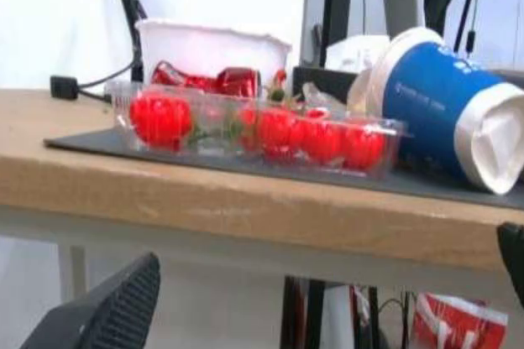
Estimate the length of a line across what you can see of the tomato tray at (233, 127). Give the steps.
Real span ≈ 17.6 cm
Edge pixels: (114, 113), (397, 148)
Span in the image = √((397 − 114)² + (148 − 113)²) = 285 px
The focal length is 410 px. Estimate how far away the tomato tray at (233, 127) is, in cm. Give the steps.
Distance from the camera = focal length × real span / span in the image = 410 × 17.6 / 285 = 25.3 cm
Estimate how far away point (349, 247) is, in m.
0.215
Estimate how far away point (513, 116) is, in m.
0.263
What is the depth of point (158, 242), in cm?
22.6
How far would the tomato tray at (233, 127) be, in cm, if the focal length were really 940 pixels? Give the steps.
Distance from the camera = focal length × real span / span in the image = 940 × 17.6 / 285 = 58.0 cm
